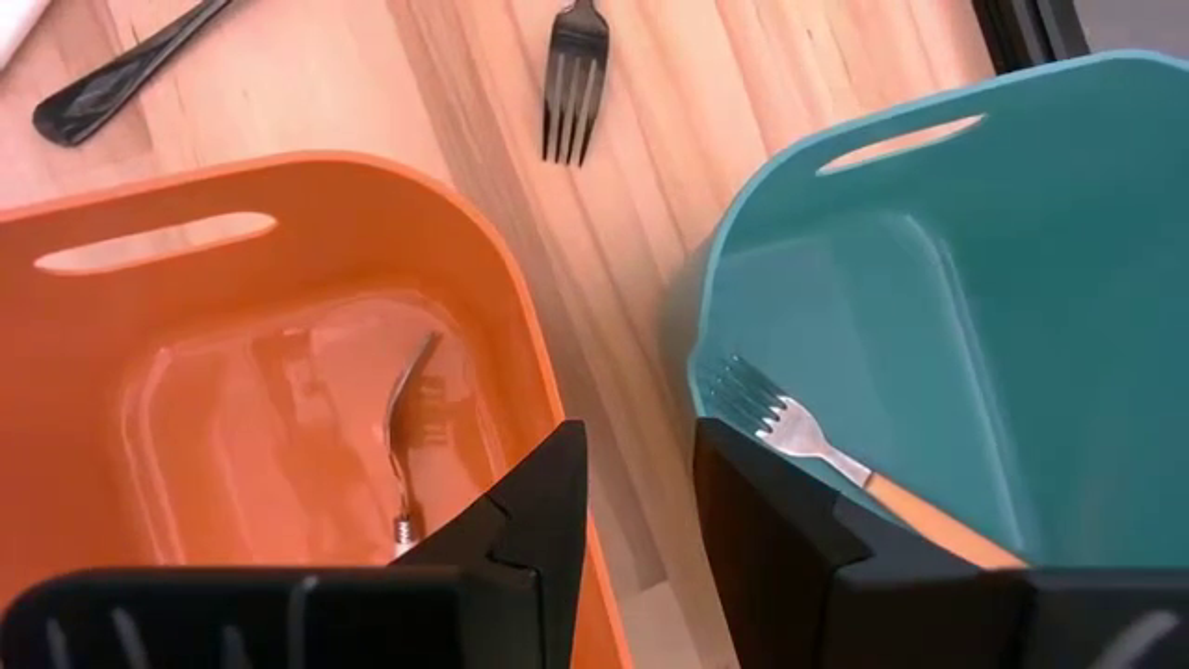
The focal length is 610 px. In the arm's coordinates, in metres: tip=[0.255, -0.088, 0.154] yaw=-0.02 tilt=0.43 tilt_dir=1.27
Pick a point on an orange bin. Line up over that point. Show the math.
Orange bin: at (279, 242)
Going straight down, the gripper lands at: (567, 396)
Offset right in the image: about -0.098 m
Offset up in the image: about 0.051 m
Image right, in the arm's axes = (cos(yaw), sin(yaw)) = (cos(-0.02), sin(-0.02)) = (1.000, -0.020)
Image up, in the arm's axes = (-sin(yaw), cos(yaw)) = (0.020, 1.000)
Move = offset right * image right + offset up * image up = -0.098 * (1.000, -0.020) + 0.051 * (0.020, 1.000) = (-0.097, 0.053) m
New position = tip + move = (0.255, -0.088) + (-0.097, 0.053) = (0.158, -0.035) m
Length of the move = sqrt((-0.097)^2 + 0.053^2) = 0.111 m
Lined up before moving (within 0.02 m)? 0.111 >= 0.02, so no
